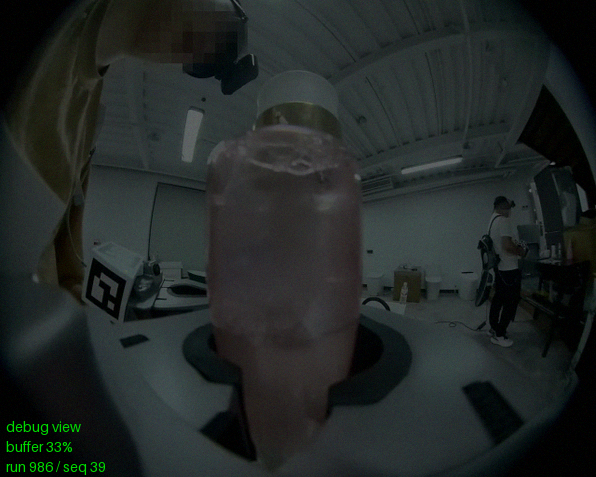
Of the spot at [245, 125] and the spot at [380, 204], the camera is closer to the spot at [245, 125].
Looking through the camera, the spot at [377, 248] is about 11.6 feet away.
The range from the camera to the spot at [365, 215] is 12.5 feet.
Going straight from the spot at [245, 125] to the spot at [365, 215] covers 11.9 feet.
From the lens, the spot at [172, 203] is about 8.5 feet away.
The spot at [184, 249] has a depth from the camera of 9.2 feet.
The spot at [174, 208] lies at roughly 8.6 feet from the camera.
